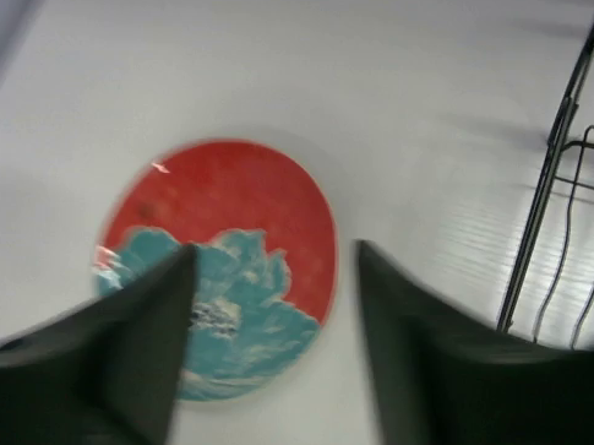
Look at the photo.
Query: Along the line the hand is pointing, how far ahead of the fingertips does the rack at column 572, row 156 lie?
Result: The rack at column 572, row 156: 193 mm.
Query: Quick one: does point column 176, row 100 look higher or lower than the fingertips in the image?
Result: Point column 176, row 100 is higher in the image.
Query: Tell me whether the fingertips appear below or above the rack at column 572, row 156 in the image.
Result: The fingertips appear below the rack at column 572, row 156 in the image.
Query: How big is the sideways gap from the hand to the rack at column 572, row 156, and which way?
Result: Close to 236 mm right.
